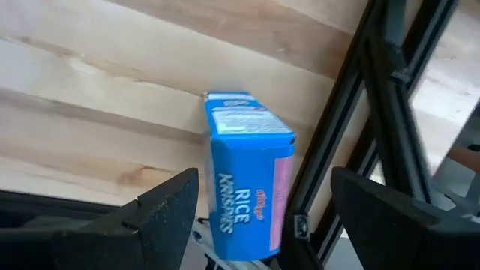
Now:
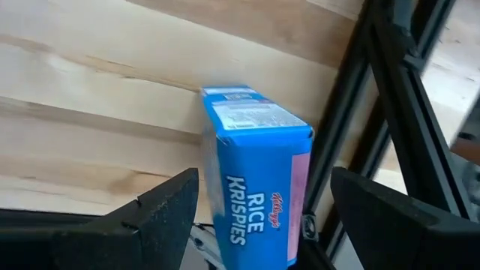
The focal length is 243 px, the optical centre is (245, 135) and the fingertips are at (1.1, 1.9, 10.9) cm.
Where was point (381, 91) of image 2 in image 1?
[370, 103]
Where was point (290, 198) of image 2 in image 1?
[273, 195]
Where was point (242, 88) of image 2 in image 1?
[242, 95]
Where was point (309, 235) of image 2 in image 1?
[301, 234]
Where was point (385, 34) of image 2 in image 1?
[377, 50]
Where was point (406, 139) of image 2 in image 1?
[389, 148]
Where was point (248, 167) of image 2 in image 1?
[237, 167]
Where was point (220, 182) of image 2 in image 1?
[214, 179]
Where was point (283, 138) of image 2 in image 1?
[267, 143]
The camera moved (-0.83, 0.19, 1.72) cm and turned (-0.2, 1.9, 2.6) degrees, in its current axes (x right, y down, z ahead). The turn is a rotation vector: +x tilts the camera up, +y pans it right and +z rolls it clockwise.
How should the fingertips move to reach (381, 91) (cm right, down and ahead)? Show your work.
Match in image 1: (370, 103)
Lens distortion: small
With the camera's turn undone = (370, 103) rotated by (0.2, -1.9, -2.6) degrees = (358, 97)
Parallax in x = 358 - 381 = -23 px
Pixels from centre = 358 - 245 = 113 px
Depth = (focal length * move right - pixels from centre * move ahead) / parallax = (243 * (-0.83) - 113 * 1.72) / (-23) = (-201.69 - 194.36) / (-23) = -396.05 / (-23) = 17.2 cm
Right of the camera = (x - centre x) * depth / focal length = (381 - 245) * 17.2 / 243 = 9.6 cm
Down from the camera = (y - centre y) * depth / focal length = (91 - 135) * 17.2 / 243 = -3.1 cm
Offset = (right, down, depth) - fingertips = (9.6, -3.1, 17.2) - (1.1, 1.9, 10.9) = (8.5, -5.0, 6.3) cm
Between the fingers? no
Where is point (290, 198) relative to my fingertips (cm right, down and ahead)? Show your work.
Match in image 1: (273, 195)
Lens distortion: small
With the camera's turn undone = (273, 195) rotated by (0.2, -1.9, -2.6) degrees = (268, 193)
Parallax in x = 268 - 290 = -22 px
Pixels from centre = 268 - 245 = 23 px
Depth = (focal length * move right - pixels from centre * move ahead) / parallax = (243 * (-0.83) - 23 * 1.72) / (-22) = (-201.69 - 39.56) / (-22) = -241.25 / (-22) = 11.0 cm
Right of the camera = (x - centre x) * depth / focal length = (290 - 245) * 11.0 / 243 = 2.0 cm
Down from the camera = (y - centre y) * depth / focal length = (198 - 135) * 11.0 / 243 = 2.9 cm
Offset = (right, down, depth) - fingertips = (2.0, 2.9, 11.0) - (1.1, 1.9, 10.9) = (0.9, 1.0, 0.1) cm
Between the fingers? yes
